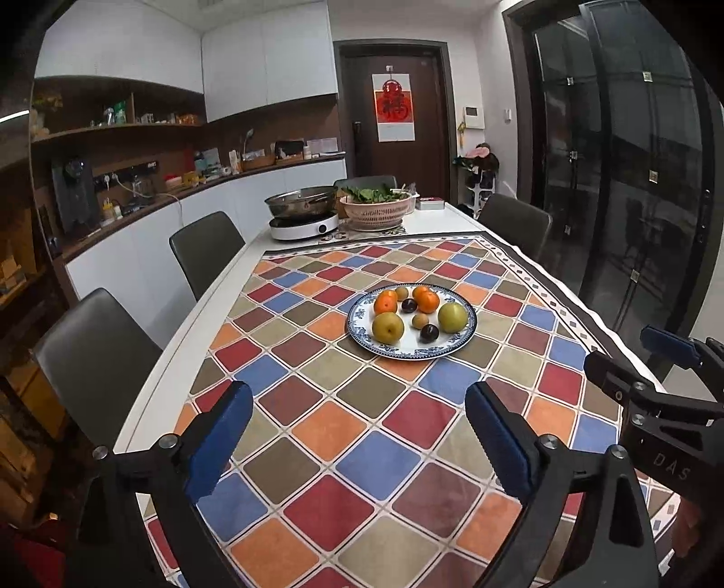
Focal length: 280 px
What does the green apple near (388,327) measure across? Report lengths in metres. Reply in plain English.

The breadth of the green apple near (388,327) is about 0.046 m.

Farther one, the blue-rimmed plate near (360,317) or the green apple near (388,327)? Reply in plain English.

Out of the blue-rimmed plate near (360,317) and the green apple near (388,327), the one further from the camera is the blue-rimmed plate.

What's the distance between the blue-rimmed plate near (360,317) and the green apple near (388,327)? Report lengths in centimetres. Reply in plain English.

As the crow flies, the blue-rimmed plate near (360,317) to the green apple near (388,327) is 8.8 cm.

